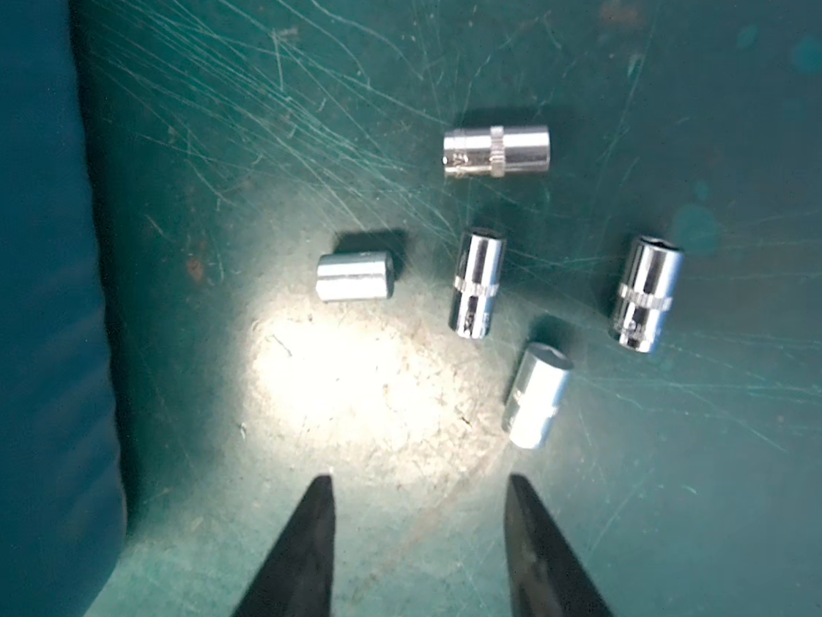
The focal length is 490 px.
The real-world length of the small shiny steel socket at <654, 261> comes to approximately 1.1 inches.
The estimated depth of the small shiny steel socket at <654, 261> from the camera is 4.8 inches.
